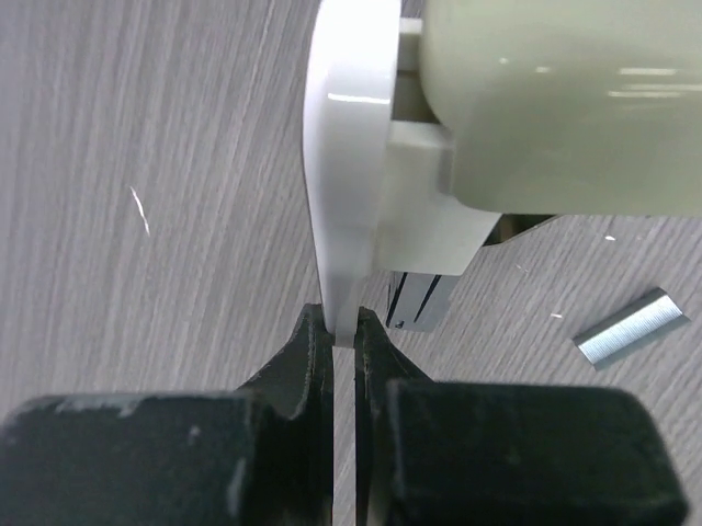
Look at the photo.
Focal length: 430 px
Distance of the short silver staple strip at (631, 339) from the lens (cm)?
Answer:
16 centimetres
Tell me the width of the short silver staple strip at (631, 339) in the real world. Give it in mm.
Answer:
15 millimetres
